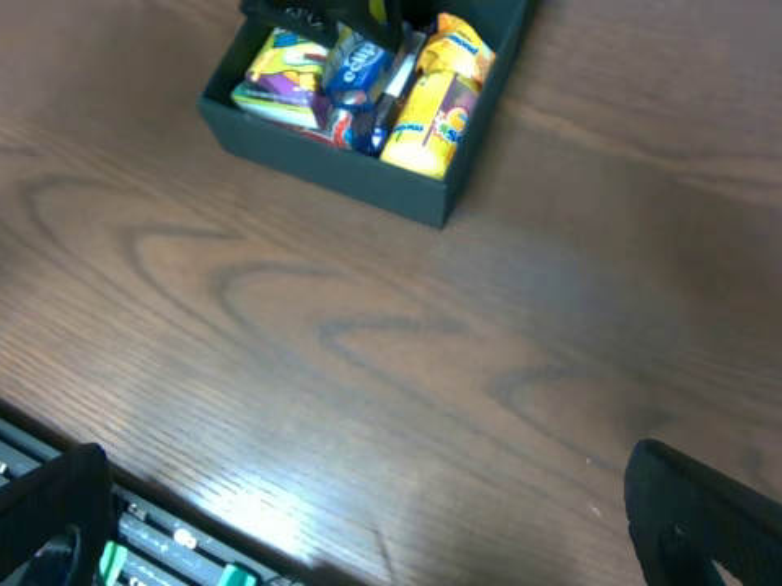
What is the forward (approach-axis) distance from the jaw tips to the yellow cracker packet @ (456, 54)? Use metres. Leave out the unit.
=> 0.386
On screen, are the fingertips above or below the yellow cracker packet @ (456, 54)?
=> below
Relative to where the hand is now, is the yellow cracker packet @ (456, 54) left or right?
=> right
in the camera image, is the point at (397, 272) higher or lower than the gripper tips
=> higher
